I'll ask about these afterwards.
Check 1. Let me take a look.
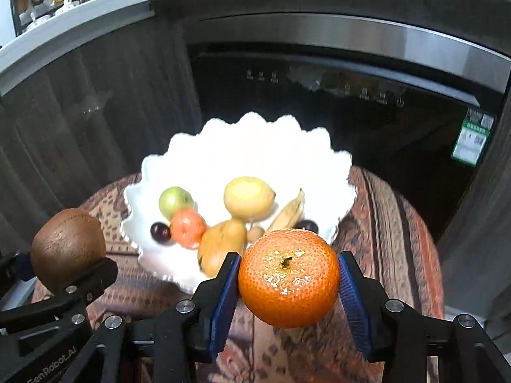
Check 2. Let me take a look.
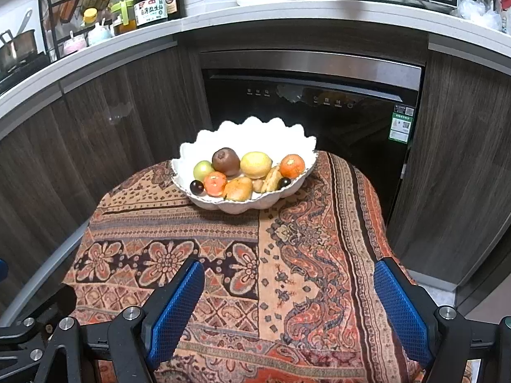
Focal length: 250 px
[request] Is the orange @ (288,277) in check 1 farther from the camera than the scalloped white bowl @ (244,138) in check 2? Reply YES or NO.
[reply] NO.
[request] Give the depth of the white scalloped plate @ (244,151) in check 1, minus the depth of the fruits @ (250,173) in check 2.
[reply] -0.099 meters.
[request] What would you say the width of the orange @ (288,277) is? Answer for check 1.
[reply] Approximately 0.042 meters.
